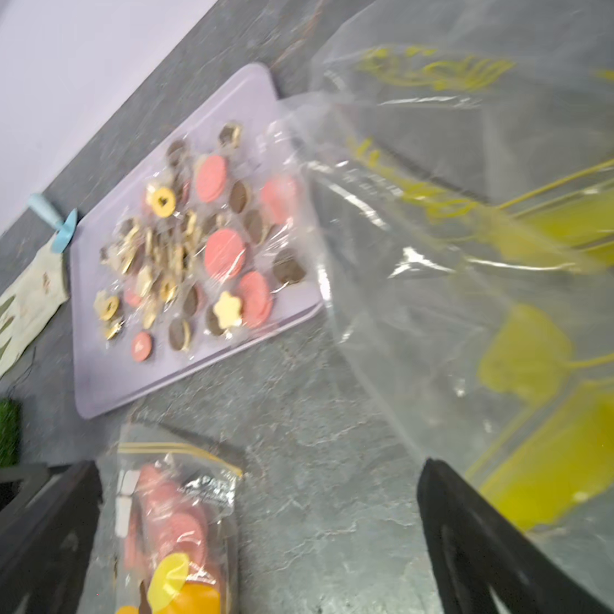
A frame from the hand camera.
Query: Compared with the jaws, is the yellow zip strip located at 130,447 on the left or the right?
Result: left
Query: From the tips of the fingers, how far forward along the approach axis is the yellow zip strip located at 130,447 (inches)?
Result: around 8.9 inches
Query: The ziploc bag located at 174,530, left or right of the fingertips, and how much (inches)?
Result: left: 2.7 inches
Query: In the end effector's frame, where vertically is the ziploc bag located at 174,530 compared with the gripper's line of pointing (inches)?
Result: down: 9.1 inches
Query: For this image, determine the depth of the ziploc bag located at 174,530. In inches, please.
Result: around 12.3 inches
